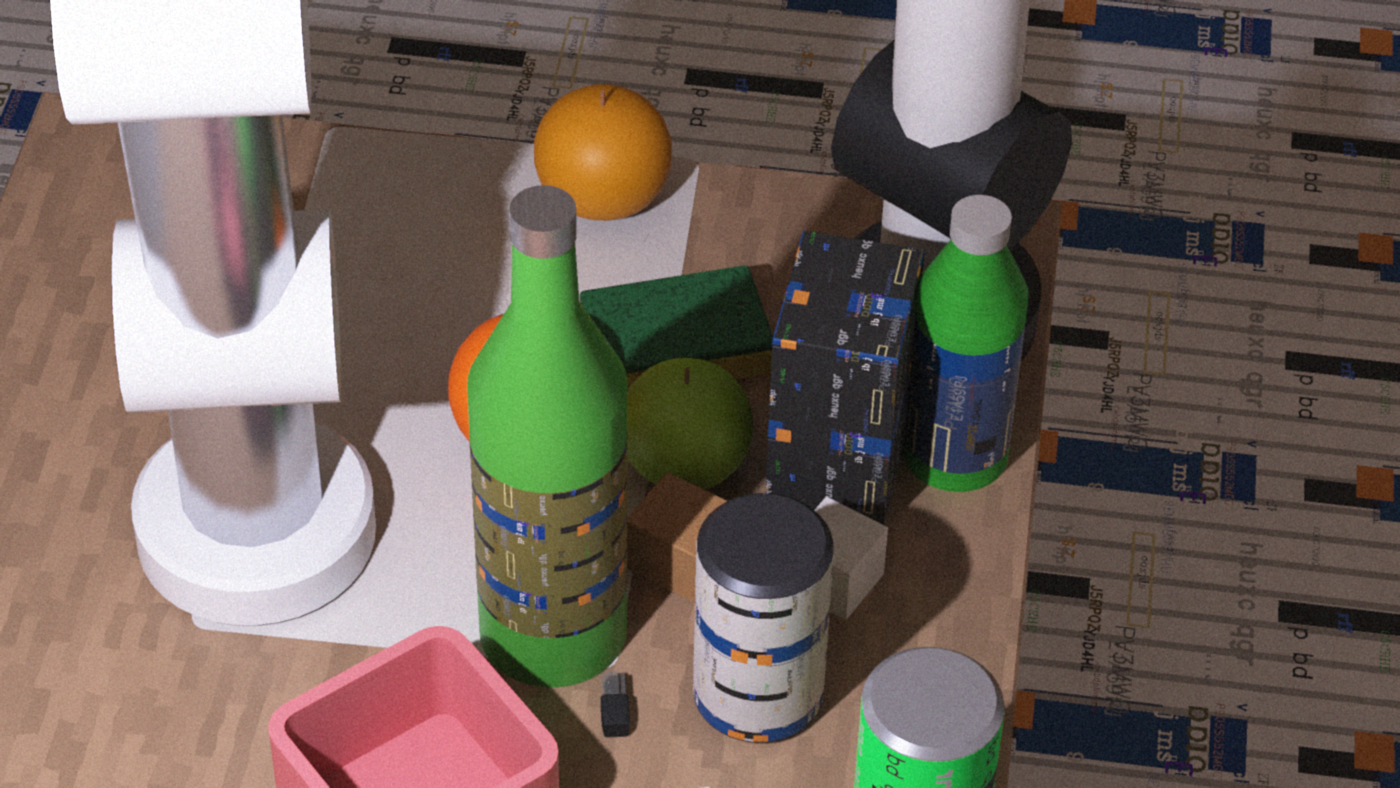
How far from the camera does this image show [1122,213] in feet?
9.894

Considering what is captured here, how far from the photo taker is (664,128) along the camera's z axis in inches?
75.28

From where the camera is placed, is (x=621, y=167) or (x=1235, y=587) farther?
(x=1235, y=587)

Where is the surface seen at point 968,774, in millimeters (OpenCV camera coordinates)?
(123, 175, 1550)

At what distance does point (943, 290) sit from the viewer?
67.33 inches

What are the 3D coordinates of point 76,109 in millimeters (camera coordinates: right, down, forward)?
(-265, -121, 1435)

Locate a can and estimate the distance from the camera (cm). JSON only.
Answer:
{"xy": [761, 616], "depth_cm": 160.9}

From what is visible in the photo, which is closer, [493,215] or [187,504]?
[187,504]

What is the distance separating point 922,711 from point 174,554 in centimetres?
41.2

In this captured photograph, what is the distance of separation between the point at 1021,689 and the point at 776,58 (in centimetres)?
76.2

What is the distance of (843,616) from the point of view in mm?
1741

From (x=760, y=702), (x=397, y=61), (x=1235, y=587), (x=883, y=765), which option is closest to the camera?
(x=883, y=765)

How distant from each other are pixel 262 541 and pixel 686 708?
0.233 metres

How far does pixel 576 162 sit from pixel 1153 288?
1163 mm

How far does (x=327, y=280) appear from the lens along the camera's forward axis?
1.606m

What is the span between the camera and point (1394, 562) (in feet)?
9.004

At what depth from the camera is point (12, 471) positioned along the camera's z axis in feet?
5.910

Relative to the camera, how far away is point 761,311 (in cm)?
185.5
